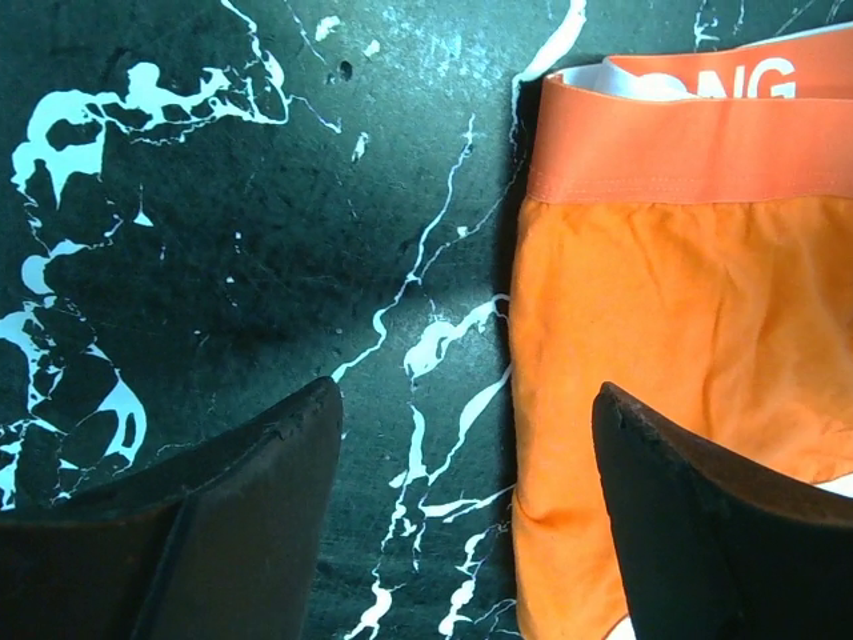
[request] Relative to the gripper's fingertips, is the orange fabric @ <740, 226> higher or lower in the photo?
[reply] Higher
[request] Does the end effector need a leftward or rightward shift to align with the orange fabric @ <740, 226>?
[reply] Right
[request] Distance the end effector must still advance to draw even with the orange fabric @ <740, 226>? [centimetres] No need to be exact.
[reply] 6 centimetres
